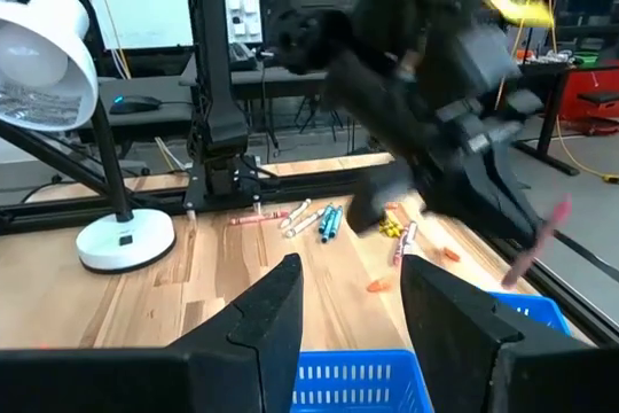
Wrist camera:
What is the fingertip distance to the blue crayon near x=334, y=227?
Roughly 45 centimeters.
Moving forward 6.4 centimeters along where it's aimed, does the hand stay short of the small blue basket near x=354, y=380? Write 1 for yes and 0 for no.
1
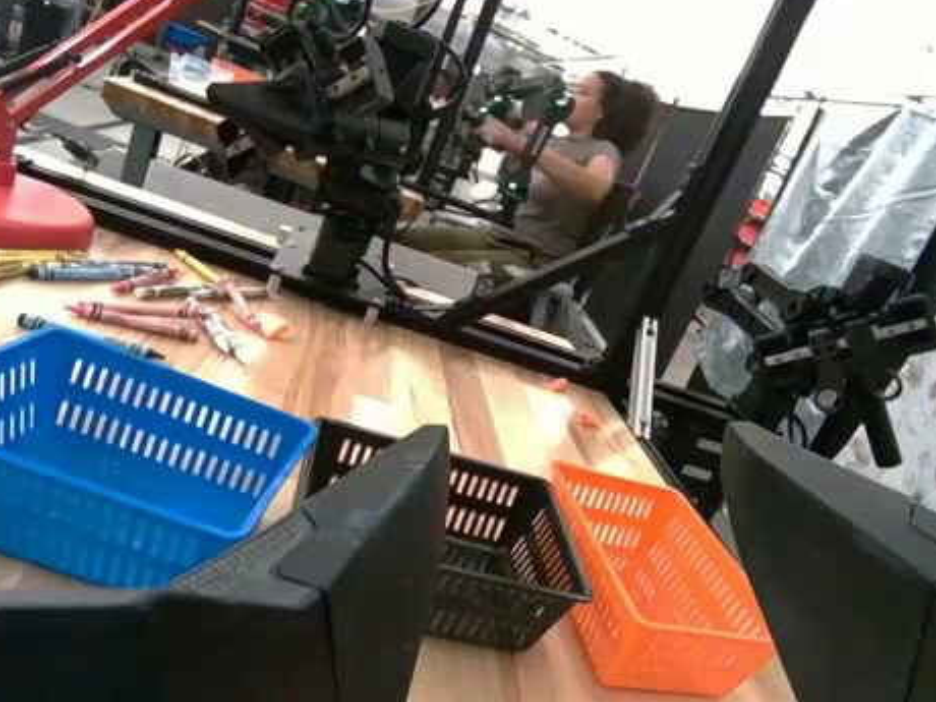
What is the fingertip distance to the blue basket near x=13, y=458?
Roughly 26 centimeters.
